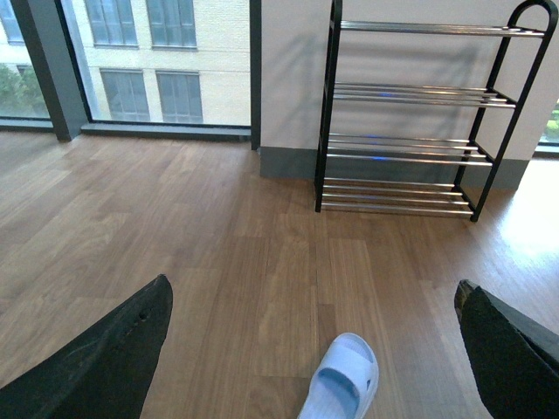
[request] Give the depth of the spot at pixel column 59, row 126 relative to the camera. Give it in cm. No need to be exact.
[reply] I'd estimate 154 cm.
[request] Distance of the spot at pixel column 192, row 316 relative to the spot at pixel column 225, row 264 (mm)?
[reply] About 166 mm, straight-line.
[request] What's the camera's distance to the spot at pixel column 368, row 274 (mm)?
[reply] Roughly 819 mm.
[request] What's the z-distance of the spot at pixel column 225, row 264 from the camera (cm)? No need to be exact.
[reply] Somewhere near 85 cm.
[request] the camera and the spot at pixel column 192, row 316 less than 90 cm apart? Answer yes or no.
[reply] Yes.
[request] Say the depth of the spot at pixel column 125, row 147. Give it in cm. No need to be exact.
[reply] 151 cm, roughly.
